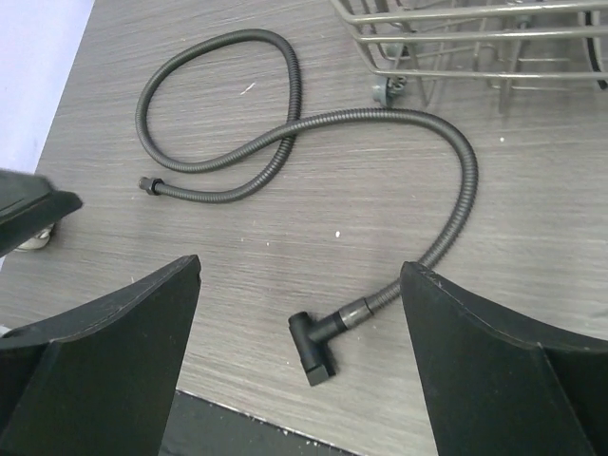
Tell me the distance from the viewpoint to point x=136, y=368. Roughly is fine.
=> 97 millimetres
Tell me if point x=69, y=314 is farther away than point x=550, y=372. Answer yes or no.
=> Yes
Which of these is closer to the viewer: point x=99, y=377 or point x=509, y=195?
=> Point x=99, y=377
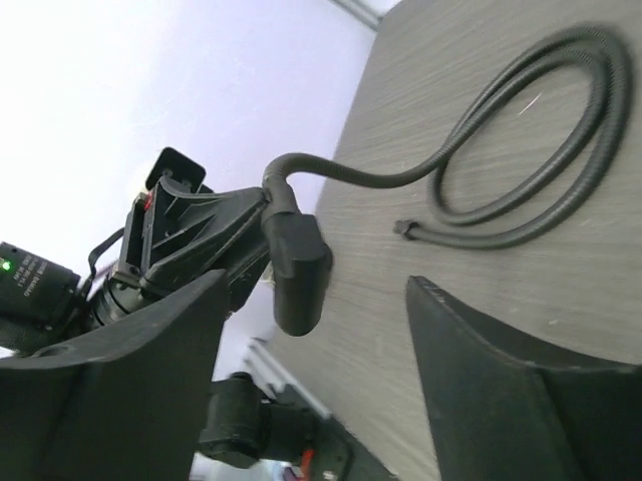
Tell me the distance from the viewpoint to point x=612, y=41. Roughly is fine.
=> 305 millimetres
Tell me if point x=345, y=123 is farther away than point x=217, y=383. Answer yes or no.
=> Yes
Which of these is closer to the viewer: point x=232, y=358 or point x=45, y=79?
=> Point x=45, y=79
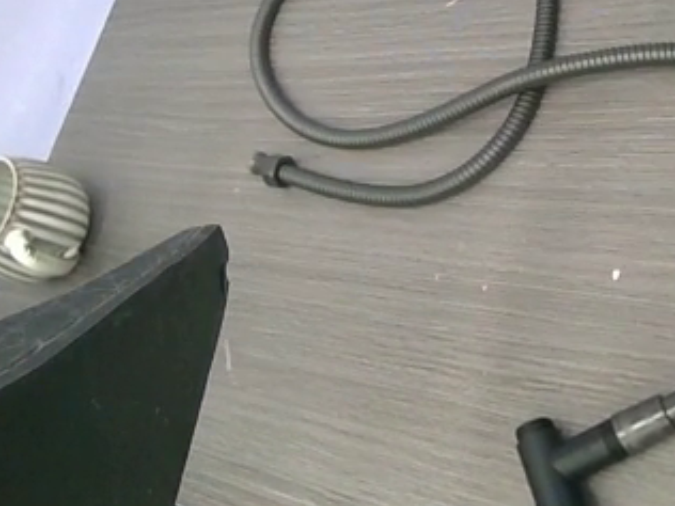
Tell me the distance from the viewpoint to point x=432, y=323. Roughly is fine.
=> 494 millimetres
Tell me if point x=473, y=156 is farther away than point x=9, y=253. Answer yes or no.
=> No
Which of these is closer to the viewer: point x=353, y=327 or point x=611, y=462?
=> Point x=611, y=462
